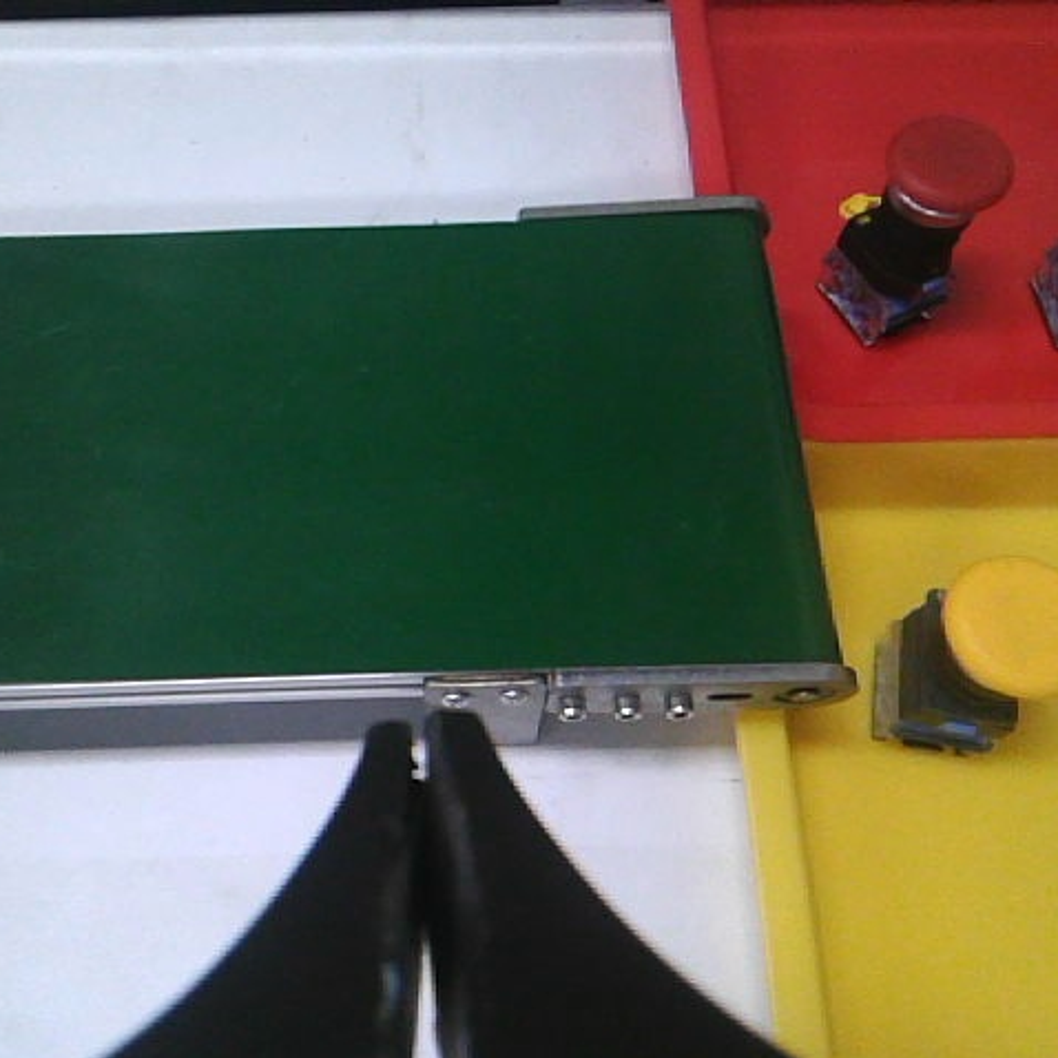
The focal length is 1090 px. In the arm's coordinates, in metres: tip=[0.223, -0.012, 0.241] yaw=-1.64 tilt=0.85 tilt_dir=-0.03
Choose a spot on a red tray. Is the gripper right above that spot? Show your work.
Red tray: pixel (795, 89)
Where the gripper would land: (486, 983)
Error right in the image ≈ 0.143 m
Error up in the image ≈ 0.339 m
Image right, in the arm's axes = (cos(yaw), sin(yaw)) = (cos(-1.64), sin(-1.64)) = (-0.069, -0.998)
Image up, in the arm's axes = (-sin(yaw), cos(yaw)) = (0.998, -0.069)
Move = error right * image right + error up * image up = 0.143 * (-0.069, -0.998) + 0.339 * (0.998, -0.069) = (0.328, -0.166) m
New position = tip + move = (0.223, -0.012) + (0.328, -0.166) = (0.551, -0.178) m
Length of the move = sqrt(0.328^2 + (-0.166)^2) = 0.368 m
Lined up (within 0.02 m)? 0.368 >= 0.02, so no
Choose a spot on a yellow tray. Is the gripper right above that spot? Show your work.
Yellow tray: pixel (948, 895)
Where the gripper would land: (486, 983)
Error right in the image ≈ 0.136 m
Error up in the image ≈ 0.021 m
Image right, in the arm's axes = (cos(yaw), sin(yaw)) = (cos(-1.64), sin(-1.64)) = (-0.069, -0.998)
Image up, in the arm's axes = (-sin(yaw), cos(yaw)) = (0.998, -0.069)
Move = error right * image right + error up * image up = 0.136 * (-0.069, -0.998) + 0.021 * (0.998, -0.069) = (0.012, -0.137) m
New position = tip + move = (0.223, -0.012) + (0.012, -0.137) = (0.235, -0.149) m
Length of the move = sqrt(0.012^2 + (-0.137)^2) = 0.138 m
Lined up (within 0.02 m)? 0.138 >= 0.02, so no
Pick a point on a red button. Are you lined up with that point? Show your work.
Red button: pixel (952, 167)
Where the gripper would land: (486, 983)
Error right in the image ≈ 0.156 m
Error up in the image ≈ 0.225 m
Image right, in the arm's axes = (cos(yaw), sin(yaw)) = (cos(-1.64), sin(-1.64)) = (-0.069, -0.998)
Image up, in the arm's axes = (-sin(yaw), cos(yaw)) = (0.998, -0.069)
Move = error right * image right + error up * image up = 0.156 * (-0.069, -0.998) + 0.225 * (0.998, -0.069) = (0.214, -0.171) m
New position = tip + move = (0.223, -0.012) + (0.214, -0.171) = (0.437, -0.183) m
Length of the move = sqrt(0.214^2 + (-0.171)^2) = 0.274 m
Lined up (within 0.02 m)? 0.274 >= 0.02, so no
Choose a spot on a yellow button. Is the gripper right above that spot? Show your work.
Yellow button: pixel (1023, 629)
Where the gripper would land: (486, 983)
Error right in the image ≈ 0.140 m
Error up in the image ≈ 0.075 m
Image right, in the arm's axes = (cos(yaw), sin(yaw)) = (cos(-1.64), sin(-1.64)) = (-0.069, -0.998)
Image up, in the arm's axes = (-sin(yaw), cos(yaw)) = (0.998, -0.069)
Move = error right * image right + error up * image up = 0.140 * (-0.069, -0.998) + 0.075 * (0.998, -0.069) = (0.065, -0.145) m
New position = tip + move = (0.223, -0.012) + (0.065, -0.145) = (0.288, -0.157) m
Length of the move = sqrt(0.065^2 + (-0.145)^2) = 0.159 m
Lined up (within 0.02 m)? 0.159 >= 0.02, so no
